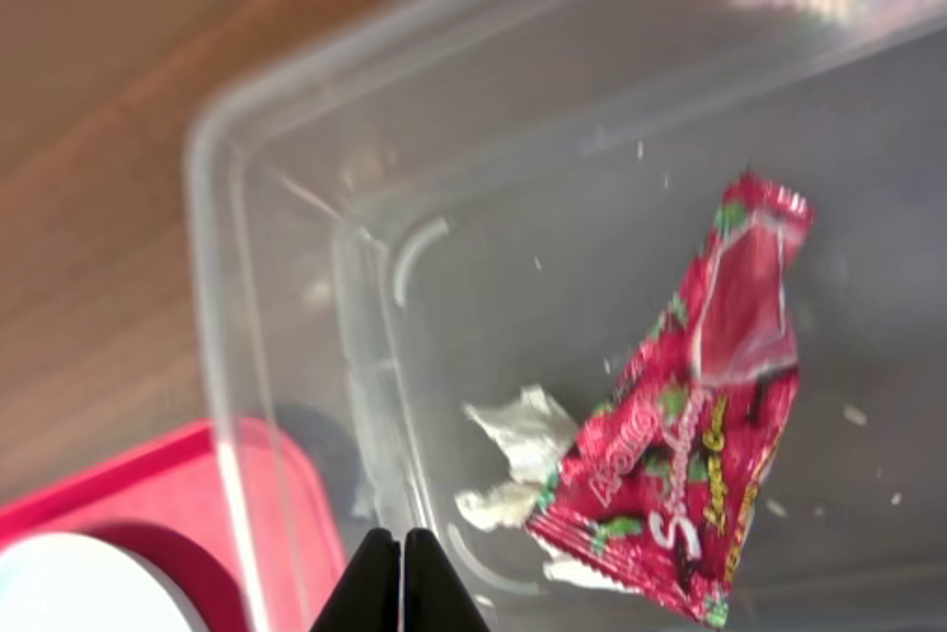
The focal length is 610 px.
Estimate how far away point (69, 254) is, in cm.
32.6
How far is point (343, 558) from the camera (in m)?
0.239
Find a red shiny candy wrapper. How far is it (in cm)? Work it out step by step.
Pixel: (642, 511)
Edges: (620, 583), (782, 283)
Size in the image = sqrt((782 - 620)**2 + (583 - 283)**2) = 341 px
True size ~ 9.8 cm
Distance from the camera = focal length * true size / size in the image = 610 * 9.8 / 341 = 17.5 cm
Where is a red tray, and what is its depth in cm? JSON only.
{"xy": [146, 502], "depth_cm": 28.1}
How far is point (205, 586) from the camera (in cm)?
26.4
